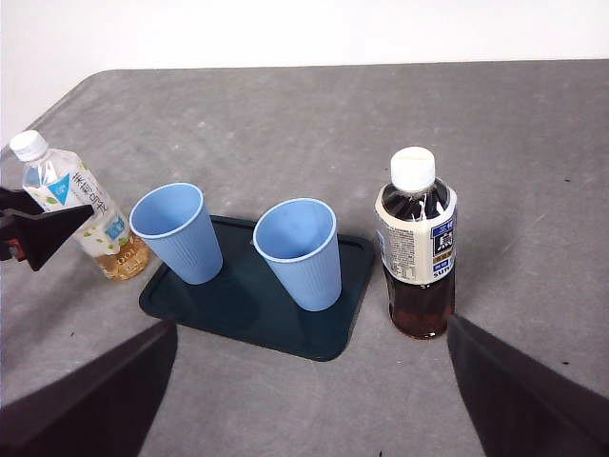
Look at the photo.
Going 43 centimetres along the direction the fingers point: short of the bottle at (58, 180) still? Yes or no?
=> no
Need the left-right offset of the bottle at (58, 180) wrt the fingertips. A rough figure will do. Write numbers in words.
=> left by twenty-seven centimetres
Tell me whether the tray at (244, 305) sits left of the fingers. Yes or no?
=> yes
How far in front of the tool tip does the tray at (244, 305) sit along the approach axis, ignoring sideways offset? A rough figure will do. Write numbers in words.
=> thirty-three centimetres
